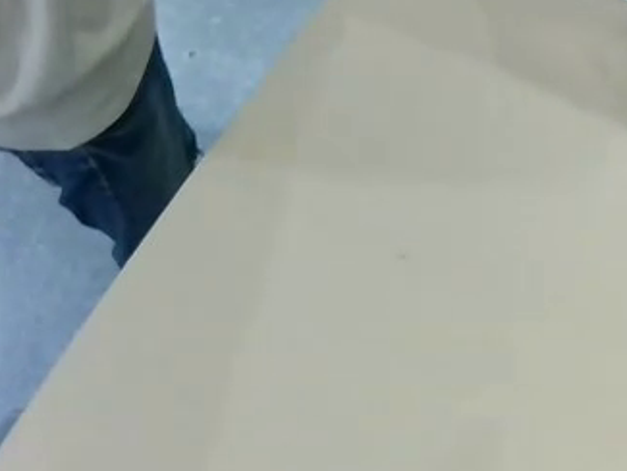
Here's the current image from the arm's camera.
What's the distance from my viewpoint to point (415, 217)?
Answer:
Close to 522 millimeters.
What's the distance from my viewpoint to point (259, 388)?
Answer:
Close to 467 millimeters.
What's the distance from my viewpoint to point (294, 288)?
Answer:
Close to 501 millimeters.
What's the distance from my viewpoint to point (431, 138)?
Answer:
Close to 557 millimeters.
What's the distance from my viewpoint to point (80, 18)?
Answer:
Close to 562 millimeters.
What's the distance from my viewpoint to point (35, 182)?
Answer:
Close to 1669 millimeters.
